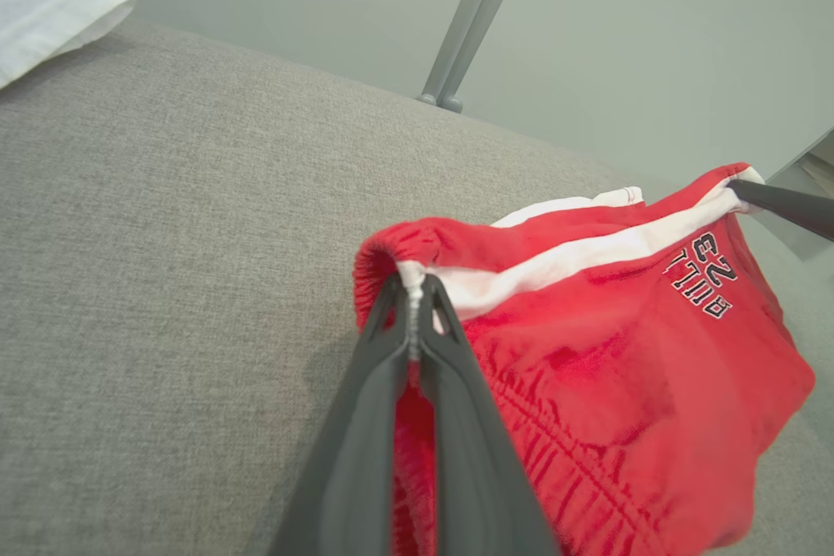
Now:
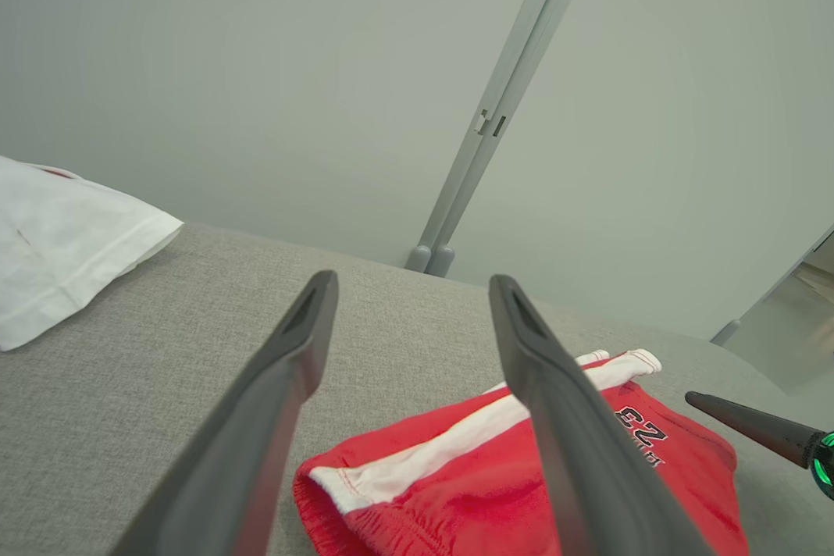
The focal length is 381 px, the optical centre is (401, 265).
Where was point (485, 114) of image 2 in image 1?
out of view
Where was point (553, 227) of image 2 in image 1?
[573, 79]
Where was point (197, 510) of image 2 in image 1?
on the gripper
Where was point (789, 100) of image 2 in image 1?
out of view
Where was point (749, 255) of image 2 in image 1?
[773, 125]
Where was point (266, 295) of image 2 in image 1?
[250, 96]
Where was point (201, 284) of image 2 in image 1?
[167, 76]
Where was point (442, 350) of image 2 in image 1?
[461, 171]
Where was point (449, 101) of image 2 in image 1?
out of view
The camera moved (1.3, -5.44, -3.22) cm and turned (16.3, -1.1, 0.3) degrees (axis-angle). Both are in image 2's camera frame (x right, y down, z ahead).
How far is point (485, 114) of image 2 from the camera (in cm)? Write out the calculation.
In image 1: out of view, so can't triangulate
Depth ≈ 58.7 cm
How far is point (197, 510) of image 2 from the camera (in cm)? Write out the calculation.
In image 1: it moves with the camera, so can't triangulate
Depth ≈ 5.0 cm
